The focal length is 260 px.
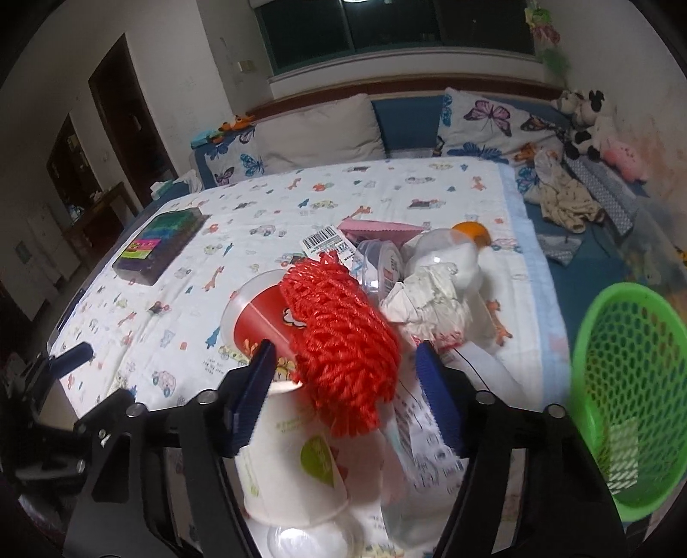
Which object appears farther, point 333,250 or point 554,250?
point 554,250

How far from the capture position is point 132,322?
34.4 centimetres

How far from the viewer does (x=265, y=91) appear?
1.614 m

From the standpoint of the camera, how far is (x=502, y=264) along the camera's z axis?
0.266 meters

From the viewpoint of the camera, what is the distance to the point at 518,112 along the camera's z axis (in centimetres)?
78.9

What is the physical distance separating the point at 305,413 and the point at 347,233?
16.5 centimetres

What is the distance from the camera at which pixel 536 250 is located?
0.870 feet

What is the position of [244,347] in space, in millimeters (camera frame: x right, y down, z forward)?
(-77, 54, 188)

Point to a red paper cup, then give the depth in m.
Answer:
(258, 320), 0.185 m

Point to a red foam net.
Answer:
(344,335)

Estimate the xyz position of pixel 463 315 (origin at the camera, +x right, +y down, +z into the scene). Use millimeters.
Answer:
(67, 22, 140)

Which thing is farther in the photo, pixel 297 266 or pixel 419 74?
pixel 419 74

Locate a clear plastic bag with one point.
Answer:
(421, 434)

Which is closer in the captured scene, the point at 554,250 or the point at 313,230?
the point at 313,230

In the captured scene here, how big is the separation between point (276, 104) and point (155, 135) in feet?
3.639

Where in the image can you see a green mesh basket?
(631, 386)

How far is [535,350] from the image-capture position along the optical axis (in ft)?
0.612

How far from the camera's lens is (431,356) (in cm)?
9.5

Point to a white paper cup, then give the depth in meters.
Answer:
(296,468), 0.111 meters

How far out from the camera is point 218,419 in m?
0.065

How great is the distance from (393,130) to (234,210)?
0.910 m

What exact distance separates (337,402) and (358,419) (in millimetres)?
14
